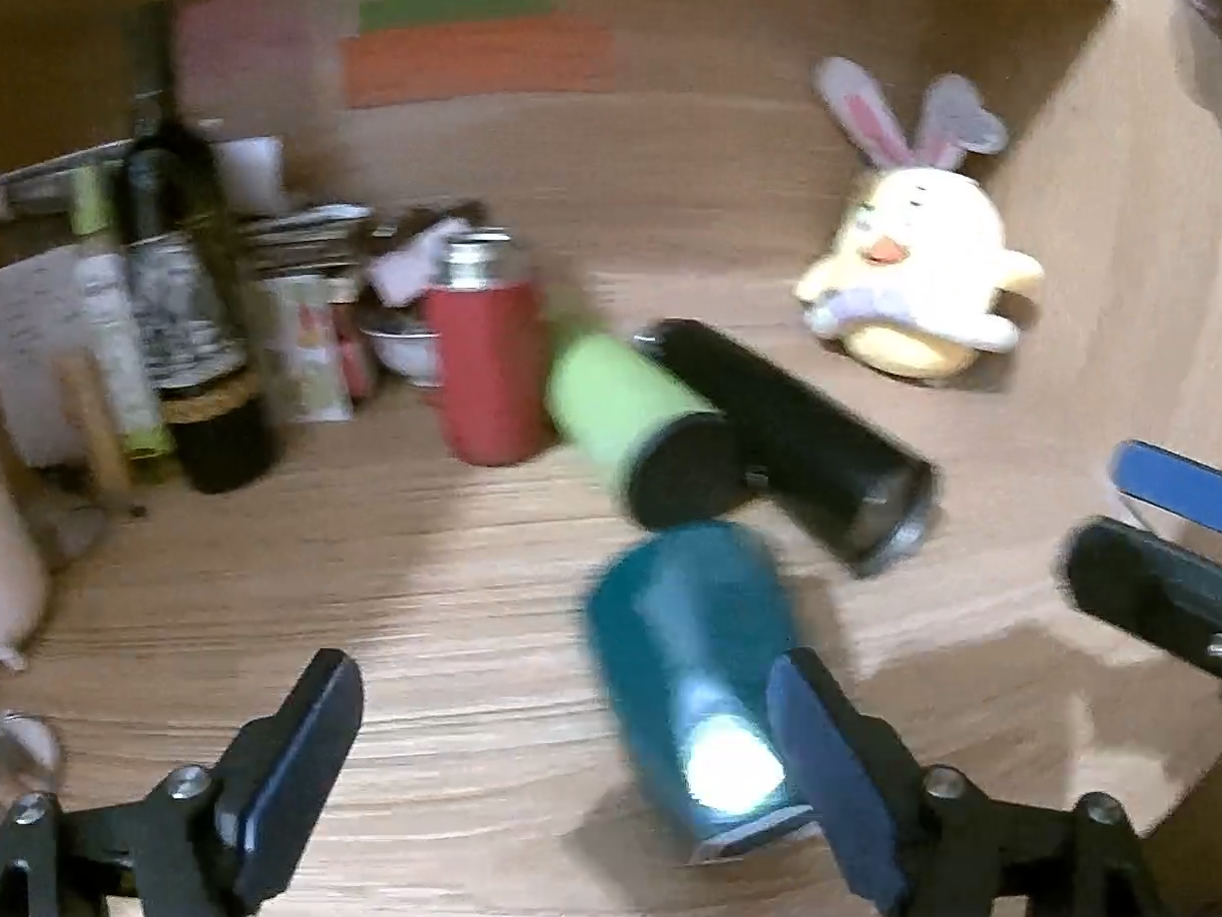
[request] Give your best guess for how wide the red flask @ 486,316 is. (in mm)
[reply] 59 mm
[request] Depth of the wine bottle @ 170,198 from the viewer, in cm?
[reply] 24.4 cm
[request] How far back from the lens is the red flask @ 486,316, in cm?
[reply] 30.0 cm
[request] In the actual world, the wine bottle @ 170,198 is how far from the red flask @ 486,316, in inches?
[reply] 7.4 in
